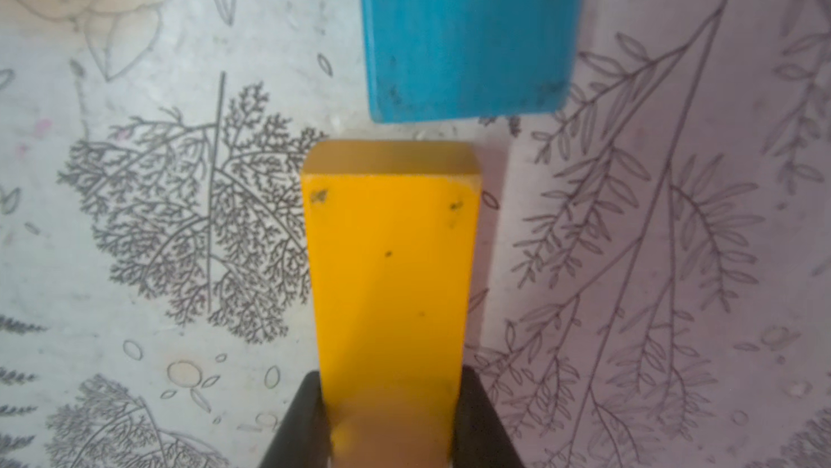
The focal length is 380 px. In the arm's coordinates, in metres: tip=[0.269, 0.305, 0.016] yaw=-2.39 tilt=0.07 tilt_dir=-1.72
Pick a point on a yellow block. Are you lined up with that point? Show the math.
Yellow block: at (391, 270)
Where the gripper would land: (389, 396)
Offset right in the image ≈ -0.001 m
Offset up in the image ≈ 0.043 m
Image right, in the arm's axes = (cos(yaw), sin(yaw)) = (cos(-2.39), sin(-2.39)) = (-0.731, -0.683)
Image up, in the arm's axes = (-sin(yaw), cos(yaw)) = (0.683, -0.731)
Move = offset right × image right + offset up × image up = -0.001 × (-0.731, -0.683) + 0.043 × (0.683, -0.731) = (0.030, -0.031) m
Target = tip + move = (0.269, 0.305) + (0.030, -0.031) = (0.299, 0.274) m
Length of the move = √(0.030² + (-0.031)²) = 0.043 m
Lined up (within 0.02 m)? 0.043 ≥ 0.02, so no
